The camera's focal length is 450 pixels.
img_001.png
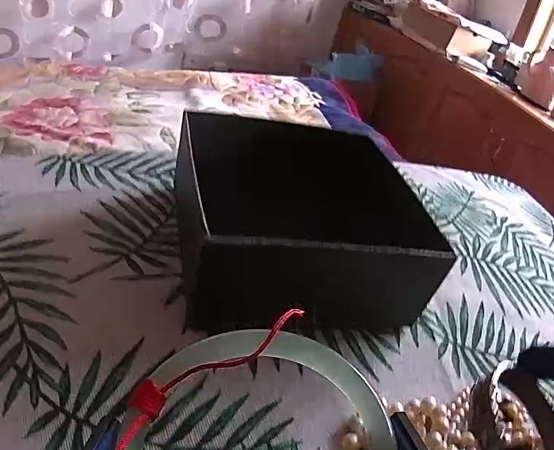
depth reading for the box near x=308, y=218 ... 302 mm.
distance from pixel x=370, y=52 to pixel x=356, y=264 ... 2009 mm.
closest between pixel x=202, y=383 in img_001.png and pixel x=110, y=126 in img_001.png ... Pixel x=202, y=383 in img_001.png.
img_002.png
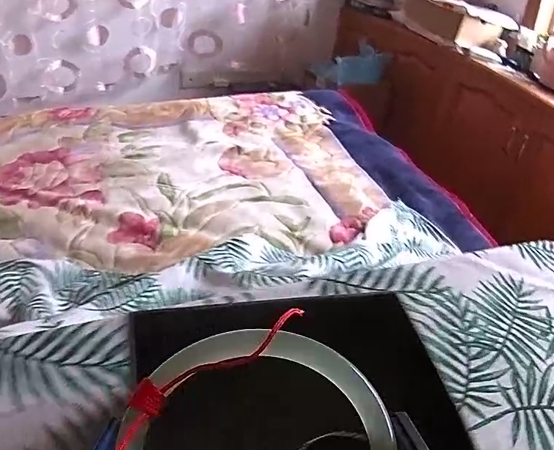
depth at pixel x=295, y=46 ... 2018 mm.
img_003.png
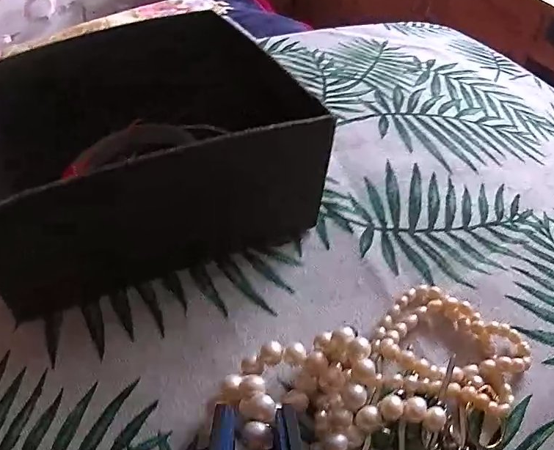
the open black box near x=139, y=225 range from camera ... 145 mm.
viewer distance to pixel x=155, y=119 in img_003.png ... 233 mm.
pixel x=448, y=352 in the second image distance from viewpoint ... 260 mm.
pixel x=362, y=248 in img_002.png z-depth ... 755 mm.
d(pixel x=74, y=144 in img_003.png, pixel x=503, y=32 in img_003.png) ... 1319 mm.
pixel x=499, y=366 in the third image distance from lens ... 143 mm.
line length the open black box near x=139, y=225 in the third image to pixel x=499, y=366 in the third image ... 135 mm.
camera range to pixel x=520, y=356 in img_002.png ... 265 mm.
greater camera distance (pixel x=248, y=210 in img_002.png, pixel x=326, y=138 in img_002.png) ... Pixel x=326, y=138 in img_002.png.
